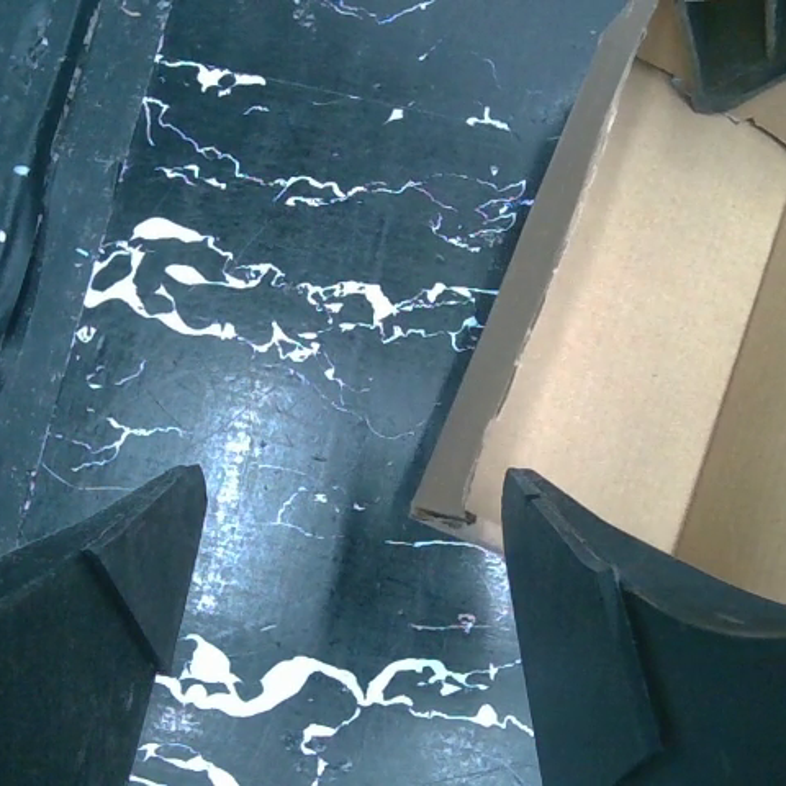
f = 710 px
<question>How far is the box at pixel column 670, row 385 from where the picture was taken? Spell it out.</question>
<answer>Two hundred forty-seven millimetres.</answer>
<question>left or right of the jaws: the box</question>
<answer>Right.</answer>
